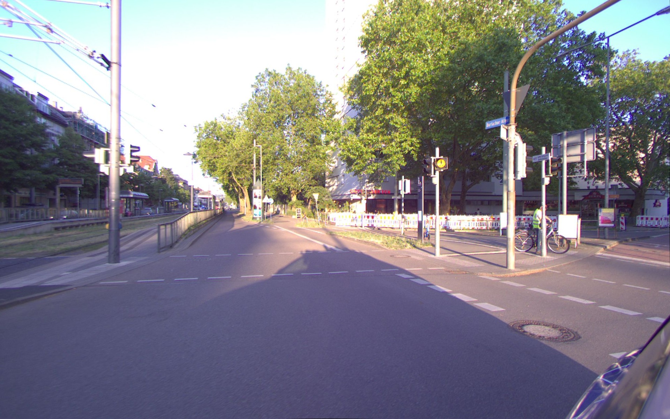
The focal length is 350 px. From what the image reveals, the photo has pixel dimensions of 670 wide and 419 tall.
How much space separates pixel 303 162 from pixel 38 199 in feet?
131

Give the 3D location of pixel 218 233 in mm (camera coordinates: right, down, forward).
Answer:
(-6771, 1646, 21024)

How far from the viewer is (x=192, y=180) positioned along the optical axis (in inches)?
858

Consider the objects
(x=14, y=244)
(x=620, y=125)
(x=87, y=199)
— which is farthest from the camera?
(x=87, y=199)

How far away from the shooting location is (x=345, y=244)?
14.7 m

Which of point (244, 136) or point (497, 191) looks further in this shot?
point (244, 136)

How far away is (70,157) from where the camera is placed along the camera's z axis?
1973 inches

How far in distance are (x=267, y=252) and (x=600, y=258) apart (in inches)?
417

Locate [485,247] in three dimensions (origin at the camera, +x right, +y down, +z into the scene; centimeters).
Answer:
(588, 151, 1312)

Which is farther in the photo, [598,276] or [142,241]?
[142,241]

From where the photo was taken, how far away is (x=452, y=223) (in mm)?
31356

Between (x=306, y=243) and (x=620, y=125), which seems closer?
(x=306, y=243)

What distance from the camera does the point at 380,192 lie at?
4276 centimetres

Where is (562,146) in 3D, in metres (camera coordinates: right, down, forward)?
(9.27, -2.25, 13.83)

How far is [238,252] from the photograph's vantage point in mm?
12138

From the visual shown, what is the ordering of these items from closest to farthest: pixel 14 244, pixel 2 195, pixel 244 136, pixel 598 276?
1. pixel 598 276
2. pixel 14 244
3. pixel 2 195
4. pixel 244 136

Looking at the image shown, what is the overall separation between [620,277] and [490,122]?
19092 millimetres

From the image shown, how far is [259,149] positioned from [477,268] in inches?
1585

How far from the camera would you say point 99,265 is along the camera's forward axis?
900 cm

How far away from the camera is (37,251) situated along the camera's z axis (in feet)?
38.3

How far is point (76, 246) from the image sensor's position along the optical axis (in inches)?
517

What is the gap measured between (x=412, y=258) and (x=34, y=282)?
9270 millimetres

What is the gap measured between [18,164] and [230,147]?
81.5 ft
